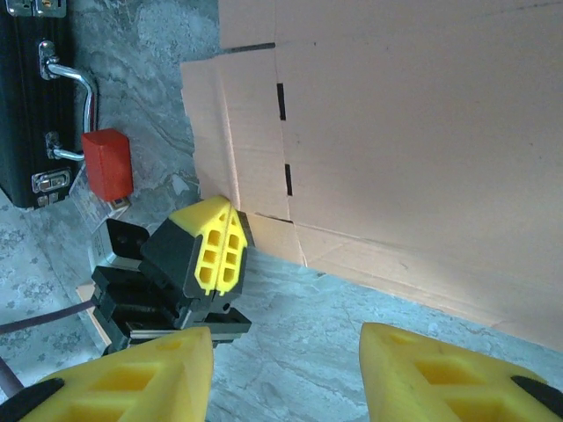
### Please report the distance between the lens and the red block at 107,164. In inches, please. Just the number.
12.2

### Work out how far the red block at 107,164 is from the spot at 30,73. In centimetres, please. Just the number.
9.7

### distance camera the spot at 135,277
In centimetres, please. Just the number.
23.3

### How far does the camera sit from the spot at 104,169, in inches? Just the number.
12.1

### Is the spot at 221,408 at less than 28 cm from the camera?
No.

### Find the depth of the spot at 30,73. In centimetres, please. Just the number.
29.1

